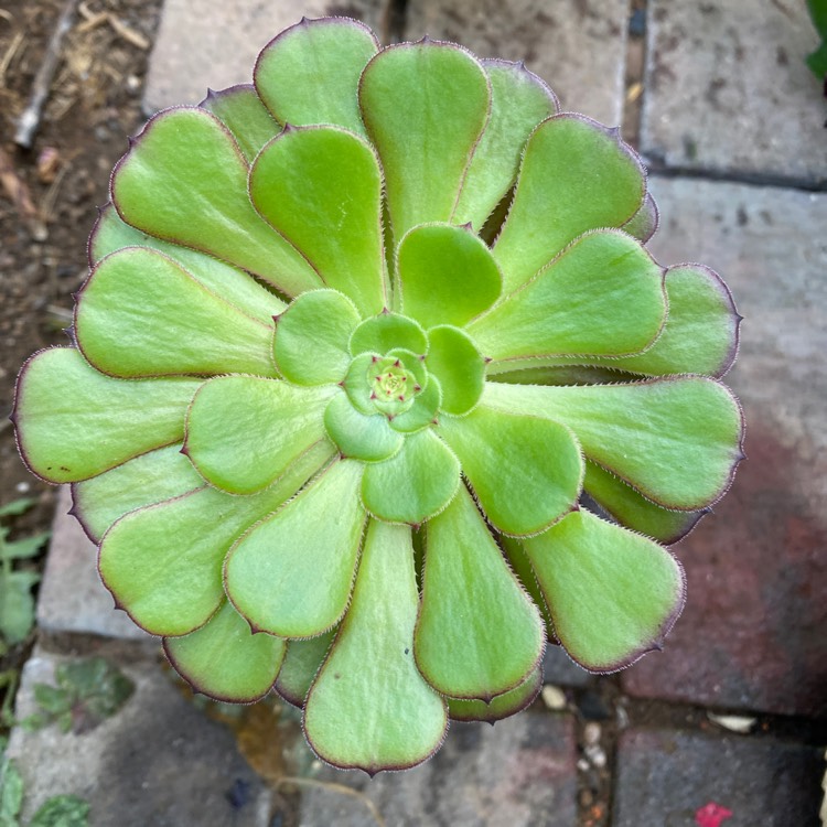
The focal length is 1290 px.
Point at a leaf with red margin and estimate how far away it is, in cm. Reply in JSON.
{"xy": [377, 670], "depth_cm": 39.8}
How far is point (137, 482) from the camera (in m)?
0.410
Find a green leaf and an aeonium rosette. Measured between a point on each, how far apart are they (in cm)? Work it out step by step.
Green leaf: pixel (646, 431), depth: about 39.9 cm
Aeonium rosette: pixel (384, 394), depth: about 40.2 cm
Offset in the image plane: about 8.2 cm
Depth offset = 40.2 - 39.9 = 0.3 cm
Distance = sqrt(offset in the image plane^2 + depth offset^2) = sqrt(8.2^2 + 0.3^2) = 8.2 cm
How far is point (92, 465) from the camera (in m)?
0.399
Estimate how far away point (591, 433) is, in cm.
40.5
